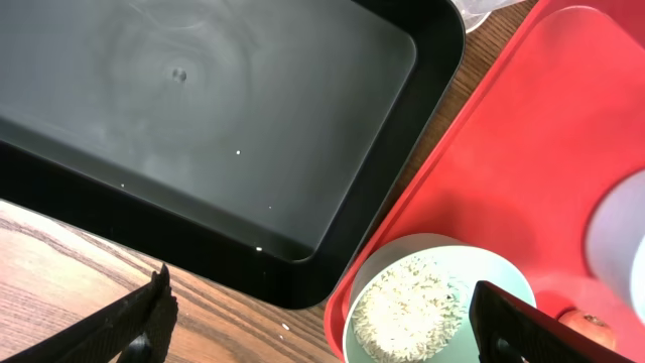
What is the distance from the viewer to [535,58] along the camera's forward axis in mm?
203

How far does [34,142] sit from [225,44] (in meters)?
0.131

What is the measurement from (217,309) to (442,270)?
163 millimetres

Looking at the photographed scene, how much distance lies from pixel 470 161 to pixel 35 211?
254 mm

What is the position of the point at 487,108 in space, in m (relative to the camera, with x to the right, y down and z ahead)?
(0.106, -0.048, 0.210)

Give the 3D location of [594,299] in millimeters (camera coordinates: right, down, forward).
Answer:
(212, 91, 253)

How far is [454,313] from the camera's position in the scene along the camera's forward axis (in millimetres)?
241

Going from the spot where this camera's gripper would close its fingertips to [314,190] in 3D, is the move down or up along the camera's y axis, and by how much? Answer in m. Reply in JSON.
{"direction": "up", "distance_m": 0.029}

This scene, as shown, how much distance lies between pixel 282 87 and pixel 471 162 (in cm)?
13.3

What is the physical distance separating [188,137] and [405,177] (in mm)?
141

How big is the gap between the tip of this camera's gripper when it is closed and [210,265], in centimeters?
11.9

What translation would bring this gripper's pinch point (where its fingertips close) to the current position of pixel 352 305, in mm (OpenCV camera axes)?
(18, 38, 96)

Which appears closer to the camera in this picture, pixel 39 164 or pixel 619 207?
pixel 39 164

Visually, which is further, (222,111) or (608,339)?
(608,339)

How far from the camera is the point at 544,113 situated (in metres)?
0.213

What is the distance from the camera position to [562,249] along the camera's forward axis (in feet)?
0.786

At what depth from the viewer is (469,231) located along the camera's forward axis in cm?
23.1

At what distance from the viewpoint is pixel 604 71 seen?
0.208 metres

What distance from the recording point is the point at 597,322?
0.768 ft

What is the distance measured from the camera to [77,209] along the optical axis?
18.2cm

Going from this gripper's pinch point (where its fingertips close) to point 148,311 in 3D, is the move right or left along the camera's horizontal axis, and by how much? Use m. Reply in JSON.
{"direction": "left", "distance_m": 0.043}

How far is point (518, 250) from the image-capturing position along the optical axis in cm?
23.7

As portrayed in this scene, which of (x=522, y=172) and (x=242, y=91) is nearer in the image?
(x=242, y=91)

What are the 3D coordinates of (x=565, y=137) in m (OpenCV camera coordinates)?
(0.163, -0.030, 0.218)

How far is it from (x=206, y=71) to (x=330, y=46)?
75 mm
